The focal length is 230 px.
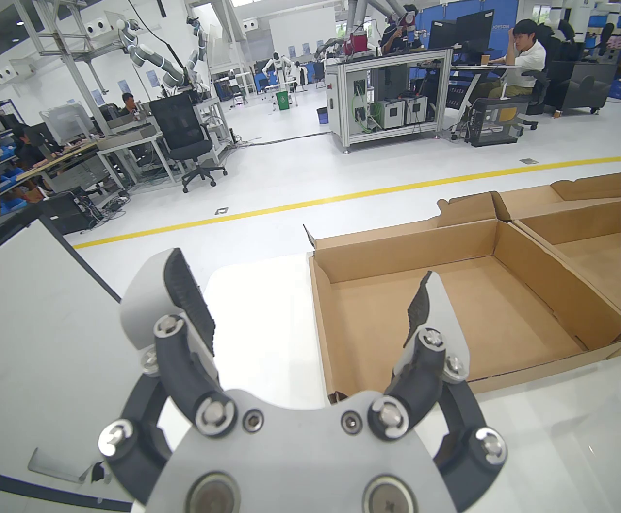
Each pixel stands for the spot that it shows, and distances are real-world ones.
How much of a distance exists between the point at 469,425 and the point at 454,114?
392.0cm

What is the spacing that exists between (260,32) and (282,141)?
3.56 m

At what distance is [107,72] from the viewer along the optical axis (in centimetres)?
376.8

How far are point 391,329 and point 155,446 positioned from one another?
30.7 centimetres

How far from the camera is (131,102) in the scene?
3.99 m

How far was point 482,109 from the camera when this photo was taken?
7.571 feet

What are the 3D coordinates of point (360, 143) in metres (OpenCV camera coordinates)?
(0.777, -1.565, 3.097)

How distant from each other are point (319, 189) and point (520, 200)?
6.162 feet

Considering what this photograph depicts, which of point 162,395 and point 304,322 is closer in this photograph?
point 162,395

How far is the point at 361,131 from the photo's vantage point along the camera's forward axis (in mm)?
2926

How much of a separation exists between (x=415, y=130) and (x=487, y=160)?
3.219 feet

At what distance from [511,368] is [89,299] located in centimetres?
71.8

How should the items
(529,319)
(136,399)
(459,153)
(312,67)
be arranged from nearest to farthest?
(136,399) → (529,319) → (459,153) → (312,67)

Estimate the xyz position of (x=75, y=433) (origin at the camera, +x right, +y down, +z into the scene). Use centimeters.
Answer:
(-38.9, 29.7, 35.6)

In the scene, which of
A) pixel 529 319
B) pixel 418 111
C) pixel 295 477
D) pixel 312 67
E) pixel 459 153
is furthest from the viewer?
pixel 312 67

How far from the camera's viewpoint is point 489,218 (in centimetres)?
38.0

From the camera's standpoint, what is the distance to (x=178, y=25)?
3609 mm

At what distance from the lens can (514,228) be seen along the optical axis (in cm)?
33.7

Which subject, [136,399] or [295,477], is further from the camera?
[136,399]

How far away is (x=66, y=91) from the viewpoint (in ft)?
11.76

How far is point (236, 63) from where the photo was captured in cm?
540.2

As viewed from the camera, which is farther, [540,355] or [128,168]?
[128,168]

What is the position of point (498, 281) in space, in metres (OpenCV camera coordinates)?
(0.303, 0.033, 0.347)
